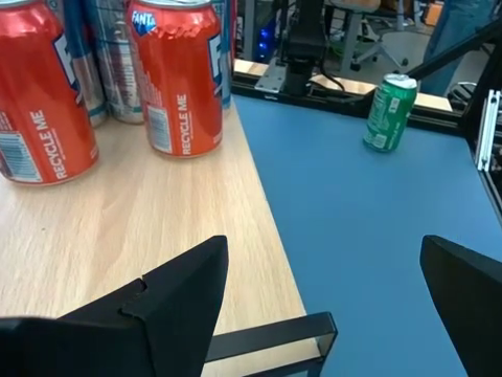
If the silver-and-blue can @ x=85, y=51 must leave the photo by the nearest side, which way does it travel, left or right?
left
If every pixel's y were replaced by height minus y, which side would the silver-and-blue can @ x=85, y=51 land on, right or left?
left
